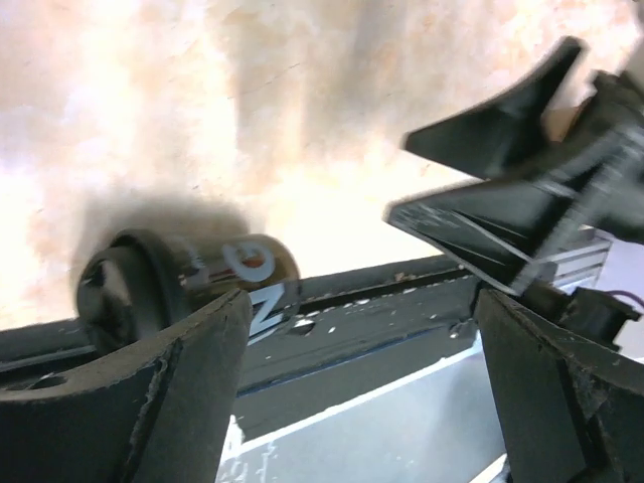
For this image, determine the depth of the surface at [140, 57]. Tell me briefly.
About 235 mm from the camera.
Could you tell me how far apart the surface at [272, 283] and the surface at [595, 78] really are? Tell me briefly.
About 217 mm, straight-line.
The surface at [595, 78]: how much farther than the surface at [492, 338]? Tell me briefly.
by 101 mm
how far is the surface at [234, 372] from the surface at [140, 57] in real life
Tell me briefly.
Looks like 182 mm.
